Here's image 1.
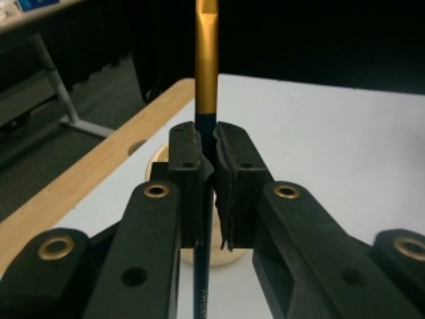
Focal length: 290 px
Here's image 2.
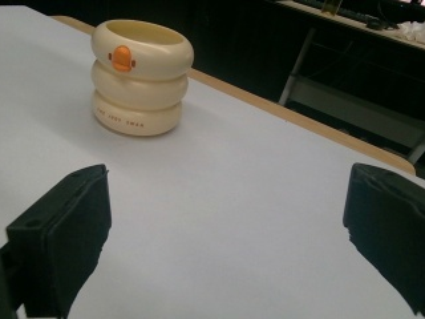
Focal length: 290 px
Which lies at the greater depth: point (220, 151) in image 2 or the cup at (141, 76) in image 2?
point (220, 151) in image 2
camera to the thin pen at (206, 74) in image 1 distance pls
4.1 inches
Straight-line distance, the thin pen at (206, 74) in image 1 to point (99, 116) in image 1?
75.1 inches
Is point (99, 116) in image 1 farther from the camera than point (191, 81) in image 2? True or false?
true
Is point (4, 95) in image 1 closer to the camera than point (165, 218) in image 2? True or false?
false
